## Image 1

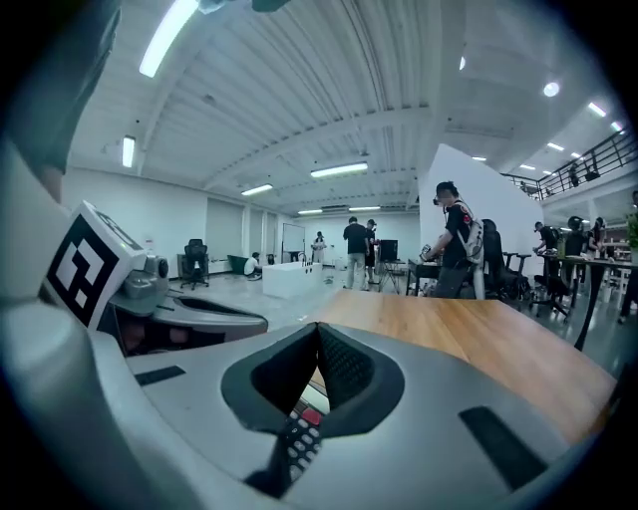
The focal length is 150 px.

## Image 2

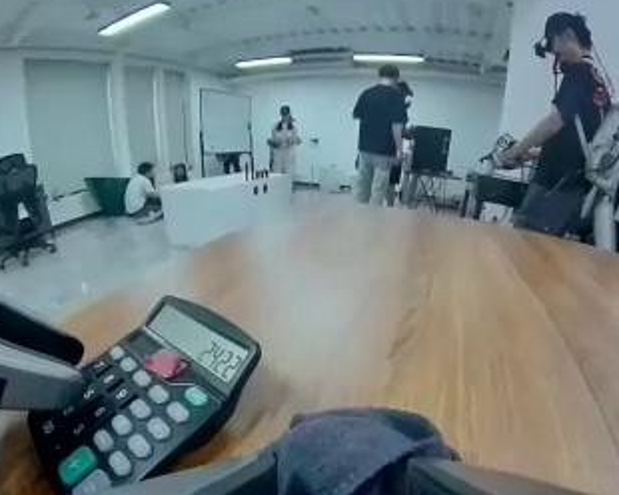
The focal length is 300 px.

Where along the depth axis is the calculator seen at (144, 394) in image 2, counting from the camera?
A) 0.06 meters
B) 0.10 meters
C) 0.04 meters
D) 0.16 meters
D

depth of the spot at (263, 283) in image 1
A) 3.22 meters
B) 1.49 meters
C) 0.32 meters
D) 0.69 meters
A

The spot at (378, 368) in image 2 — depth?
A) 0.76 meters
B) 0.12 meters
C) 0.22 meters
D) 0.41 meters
C

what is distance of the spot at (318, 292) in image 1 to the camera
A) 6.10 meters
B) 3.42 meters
B

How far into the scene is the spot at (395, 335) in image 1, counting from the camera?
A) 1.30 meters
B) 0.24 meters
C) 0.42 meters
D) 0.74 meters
C

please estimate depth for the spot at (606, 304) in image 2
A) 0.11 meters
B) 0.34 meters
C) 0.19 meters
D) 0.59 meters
B

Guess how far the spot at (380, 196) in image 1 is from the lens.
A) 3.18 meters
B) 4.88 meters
B

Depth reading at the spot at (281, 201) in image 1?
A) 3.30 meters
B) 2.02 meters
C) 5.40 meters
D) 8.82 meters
C

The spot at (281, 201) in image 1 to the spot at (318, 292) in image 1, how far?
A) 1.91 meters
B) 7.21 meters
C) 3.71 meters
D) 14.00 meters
C

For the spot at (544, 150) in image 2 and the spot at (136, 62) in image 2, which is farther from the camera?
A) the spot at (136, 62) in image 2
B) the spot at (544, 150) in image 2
A

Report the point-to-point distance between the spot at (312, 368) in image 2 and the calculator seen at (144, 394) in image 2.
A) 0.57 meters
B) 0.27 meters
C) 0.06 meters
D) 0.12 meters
D

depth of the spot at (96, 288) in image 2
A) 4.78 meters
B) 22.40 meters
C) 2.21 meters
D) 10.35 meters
C

